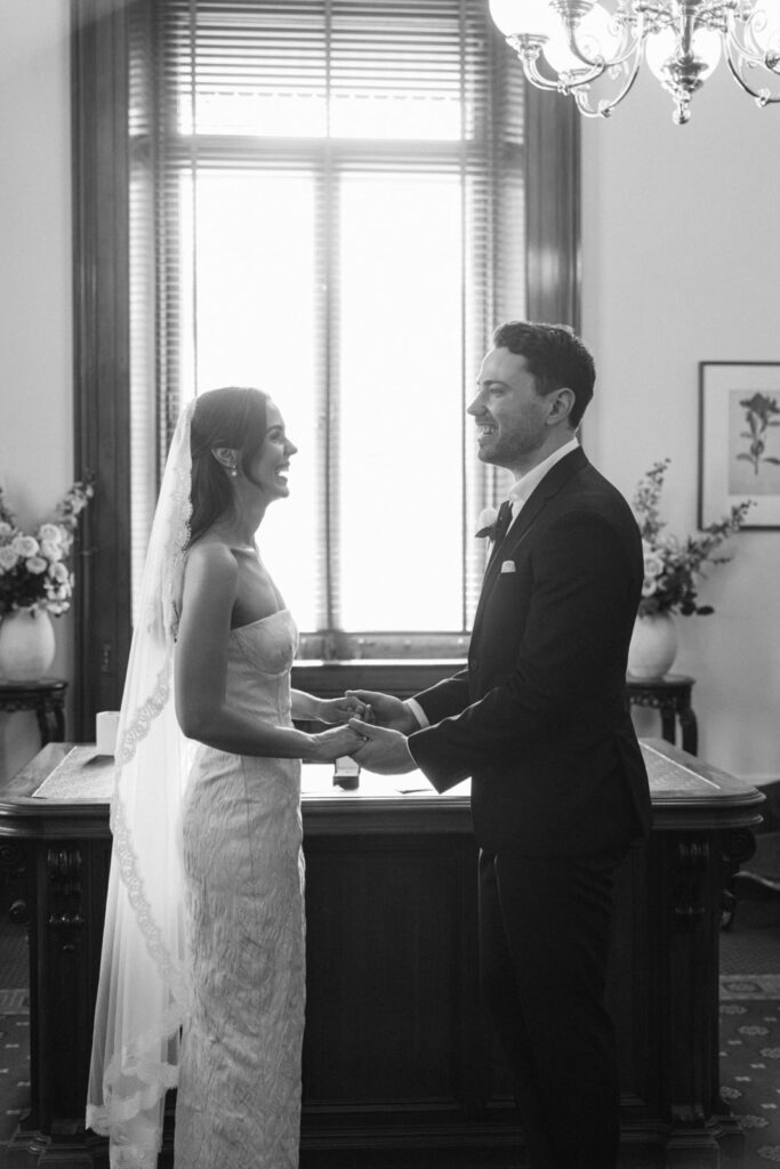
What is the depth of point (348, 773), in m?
3.15
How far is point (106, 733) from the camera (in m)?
3.44
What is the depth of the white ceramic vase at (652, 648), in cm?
536.3
